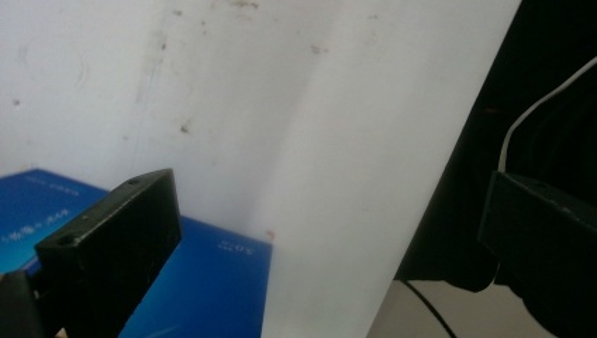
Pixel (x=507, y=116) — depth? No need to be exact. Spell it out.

Four hundred three millimetres.

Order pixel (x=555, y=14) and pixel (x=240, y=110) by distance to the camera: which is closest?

Pixel (x=240, y=110).

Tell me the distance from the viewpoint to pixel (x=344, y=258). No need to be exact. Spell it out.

Three hundred twenty-three millimetres.

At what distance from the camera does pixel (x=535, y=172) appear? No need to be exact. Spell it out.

Three hundred fifty-five millimetres.

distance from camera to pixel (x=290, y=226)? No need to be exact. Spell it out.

Three hundred twelve millimetres.

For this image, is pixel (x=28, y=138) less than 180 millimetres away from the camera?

No.

